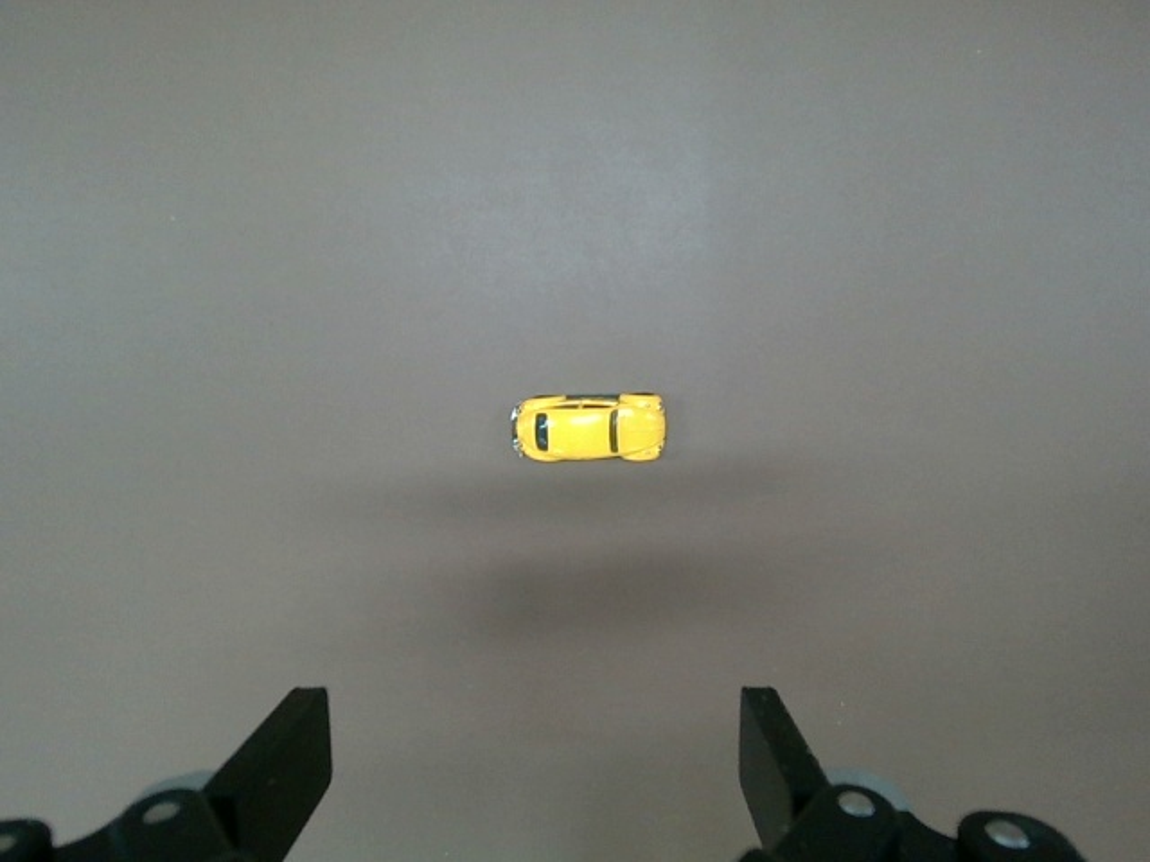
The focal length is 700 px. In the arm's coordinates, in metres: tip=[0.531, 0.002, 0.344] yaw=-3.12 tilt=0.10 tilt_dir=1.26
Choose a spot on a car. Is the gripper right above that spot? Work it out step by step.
Car: at (590, 428)
Spot straight below the gripper: (581, 442)
Offset right in the picture ≈ 0.006 m
Offset up in the picture ≈ 0.010 m
Picture right, in the arm's axes = (cos(yaw), sin(yaw)) = (cos(-3.12), sin(-3.12)) = (-1.000, -0.022)
Picture up, in the arm's axes = (-sin(yaw), cos(yaw)) = (0.022, -1.000)
Move = offset right * picture right + offset up * picture up = 0.006 * (-1.000, -0.022) + 0.010 * (0.022, -1.000) = (-0.006, -0.010) m
Goal = tip + move = (0.531, 0.002) + (-0.006, -0.010) = (0.525, -0.008) m
Distance to move = sqrt((-0.006)^2 + (-0.010)^2) = 0.012 m
Lined up (within 0.02 m)? 0.012 < 0.02, so yes
